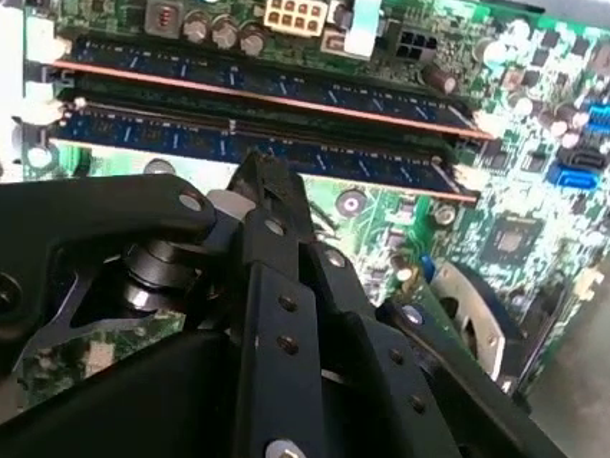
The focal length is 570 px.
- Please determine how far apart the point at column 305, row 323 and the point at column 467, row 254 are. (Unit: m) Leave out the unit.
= 0.172
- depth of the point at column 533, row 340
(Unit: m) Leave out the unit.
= 0.264
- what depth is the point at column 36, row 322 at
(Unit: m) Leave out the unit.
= 0.066
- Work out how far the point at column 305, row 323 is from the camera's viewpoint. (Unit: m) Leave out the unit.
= 0.089
